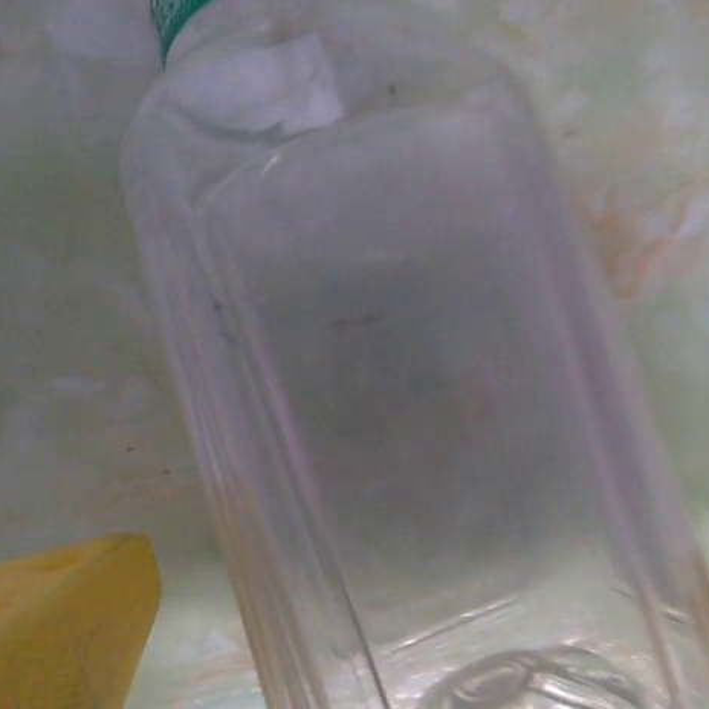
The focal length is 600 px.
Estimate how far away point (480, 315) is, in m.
0.131
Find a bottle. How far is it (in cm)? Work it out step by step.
Location: (454, 529)
Endpoints: (185, 417), (605, 297)
Apparent size = √((605 − 185)² + (417 − 297)²) = 437 px
Physical size ≈ 9.1 cm
Depth = focal length × physical size ÷ apparent size = 600 × 9.1 ÷ 437 = 12.5 cm
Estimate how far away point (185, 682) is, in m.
0.114
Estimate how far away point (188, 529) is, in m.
0.116
